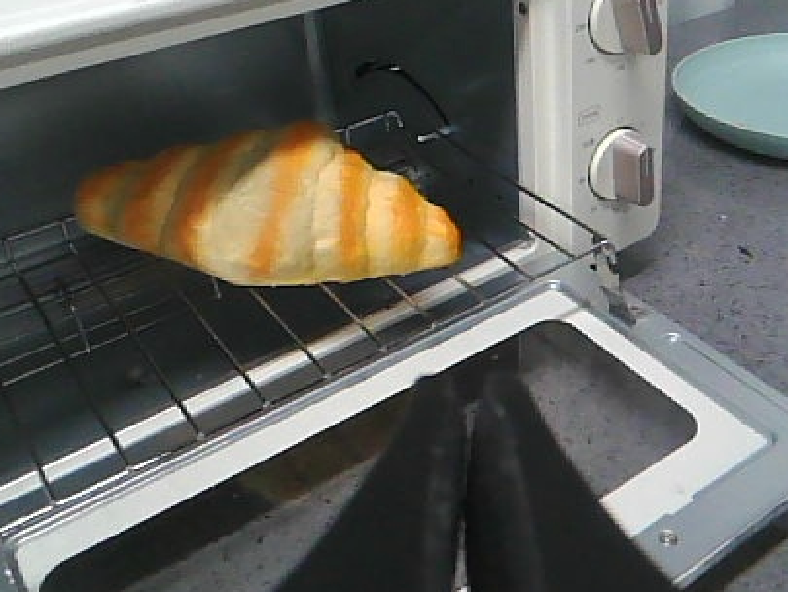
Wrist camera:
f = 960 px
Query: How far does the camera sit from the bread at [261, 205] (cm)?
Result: 36.8 cm
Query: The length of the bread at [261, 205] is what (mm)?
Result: 148 mm
